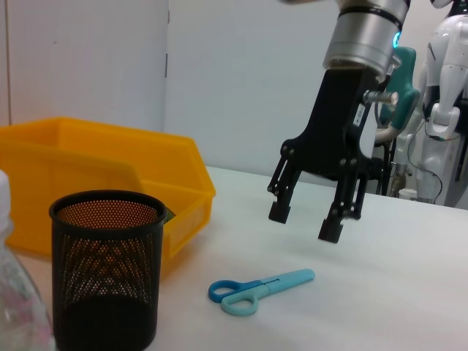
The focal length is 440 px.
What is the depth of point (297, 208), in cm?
68.0
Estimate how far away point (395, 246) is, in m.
0.571
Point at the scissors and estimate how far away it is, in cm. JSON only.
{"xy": [251, 292], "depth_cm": 42.1}
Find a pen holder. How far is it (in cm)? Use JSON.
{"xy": [106, 230], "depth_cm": 29.3}
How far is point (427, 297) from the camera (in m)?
0.457
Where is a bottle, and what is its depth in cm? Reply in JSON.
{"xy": [25, 325], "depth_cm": 15.5}
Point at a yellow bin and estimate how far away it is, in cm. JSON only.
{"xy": [55, 157], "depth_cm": 41.6}
